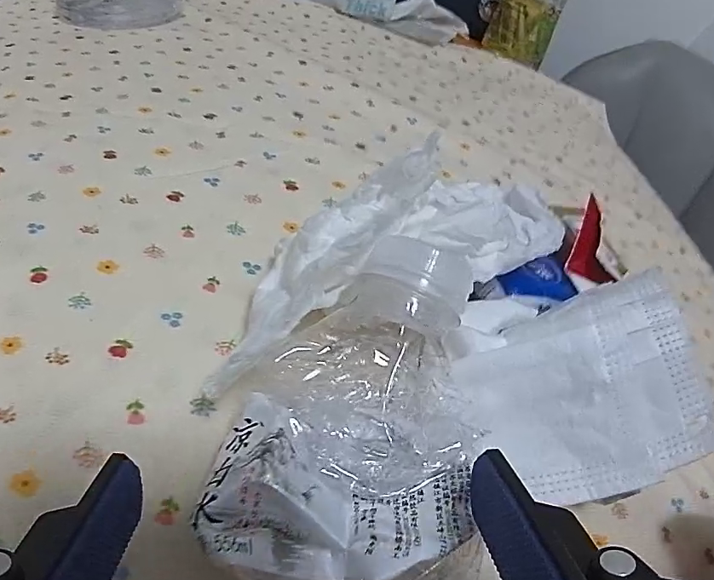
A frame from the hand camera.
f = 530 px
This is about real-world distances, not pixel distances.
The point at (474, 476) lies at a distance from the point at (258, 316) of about 8.2 cm.
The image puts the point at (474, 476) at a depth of 11.5 cm.
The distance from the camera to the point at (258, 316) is 16.1 cm.
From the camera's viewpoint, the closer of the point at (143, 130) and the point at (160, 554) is the point at (160, 554).
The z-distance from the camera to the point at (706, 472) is 19.2 cm.
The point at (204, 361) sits 15.9 cm from the camera.
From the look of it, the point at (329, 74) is 37.7 cm from the camera.
